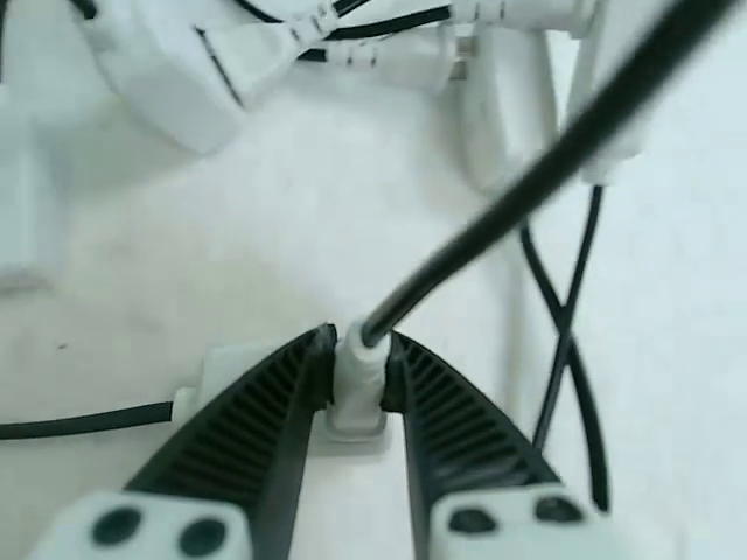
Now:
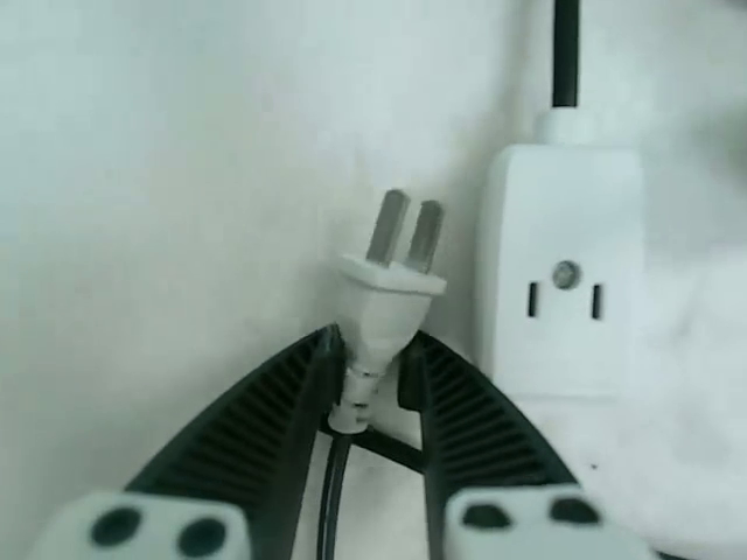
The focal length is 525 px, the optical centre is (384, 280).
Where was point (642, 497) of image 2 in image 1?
[123, 359]
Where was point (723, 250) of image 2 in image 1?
[160, 172]
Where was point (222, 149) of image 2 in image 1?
out of view
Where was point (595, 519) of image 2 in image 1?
on the gripper
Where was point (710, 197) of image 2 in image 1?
[146, 139]
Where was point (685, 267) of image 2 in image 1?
[134, 187]
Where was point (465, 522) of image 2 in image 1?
on the gripper
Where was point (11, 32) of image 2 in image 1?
out of view
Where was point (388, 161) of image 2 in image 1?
out of view
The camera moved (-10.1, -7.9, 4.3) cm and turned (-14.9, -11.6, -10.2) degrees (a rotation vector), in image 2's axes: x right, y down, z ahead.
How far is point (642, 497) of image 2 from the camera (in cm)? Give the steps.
Match in image 1: (123, 359)
Lens distortion: small
Without the rotation = (123, 359) rotated by (14.9, 11.6, 10.2) degrees = (247, 186)
Disparity in x = 247 - 642 = -395 px
Pixels from centre = 247 - 384 = -137 px
Depth = (focal length * move right - pixels from centre * move ahead) / disparity = (525 * (-10.1) - (-137) * 4.3) / (-395) = (-5302.5 - (-589.1)) / (-395) = -4713.4 / (-395) = 11.9 cm
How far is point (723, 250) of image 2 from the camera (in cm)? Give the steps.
Match in image 1: (160, 172)
Lens distortion: small
Without the rotation = (160, 172) rotated by (14.9, 11.6, 10.2) degrees = (297, -1)
Disparity in x = 297 - 723 = -426 px
Pixels from centre = 297 - 384 = -87 px
Depth = (focal length * move right - pixels from centre * move ahead) / disparity = (525 * (-10.1) - (-87) * 4.3) / (-426) = (-5302.5 - (-374.1)) / (-426) = -4928.4 / (-426) = 11.6 cm
